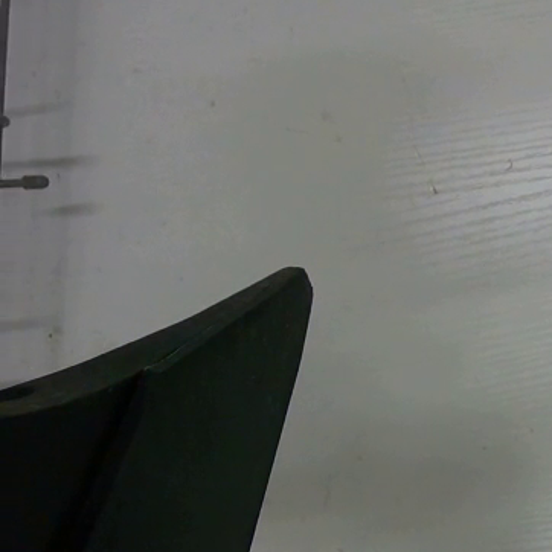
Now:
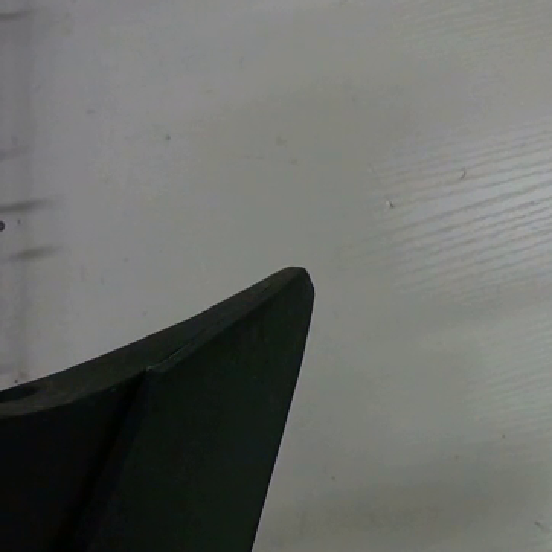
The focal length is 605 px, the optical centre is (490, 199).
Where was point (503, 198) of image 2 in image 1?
[548, 194]
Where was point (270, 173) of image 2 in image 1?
[314, 148]
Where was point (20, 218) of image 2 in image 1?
[59, 174]
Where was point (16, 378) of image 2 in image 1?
[49, 334]
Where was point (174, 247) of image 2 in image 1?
[213, 216]
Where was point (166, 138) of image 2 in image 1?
[210, 104]
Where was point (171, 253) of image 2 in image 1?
[209, 222]
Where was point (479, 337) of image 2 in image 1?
[514, 331]
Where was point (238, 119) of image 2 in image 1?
[284, 91]
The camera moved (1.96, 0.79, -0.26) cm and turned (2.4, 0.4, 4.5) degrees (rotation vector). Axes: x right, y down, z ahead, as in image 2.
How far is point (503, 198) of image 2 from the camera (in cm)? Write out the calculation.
In image 1: (548, 194)
Lens distortion: small
Without the rotation = (548, 194) rotated by (-2.4, -0.4, -4.5) degrees = (544, 215)
Shift in x = 544 - 503 = 41 px
Pixels from centre = 544 - 490 = 54 px
Depth = (focal length × move right - pixels from centre × move ahead) / shift = (605 × 1.96 - 54 × (-0.26)) / 41 = (1185.8 - (-14.04)) / 41 = 1199.84 / 41 = 29.3 cm
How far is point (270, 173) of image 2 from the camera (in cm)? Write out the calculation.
In image 1: (314, 148)
Lens distortion: small
Without the rotation = (314, 148) rotated by (-2.4, -0.4, -4.5) degrees = (307, 187)
Shift in x = 307 - 270 = 37 px
Pixels from centre = 307 - 490 = -183 px
Depth = (focal length × move right - pixels from centre × move ahead) / shift = (605 × 1.96 - (-183) × (-0.26)) / 37 = (1185.8 - 47.58) / 37 = 1138.22 / 37 = 30.8 cm
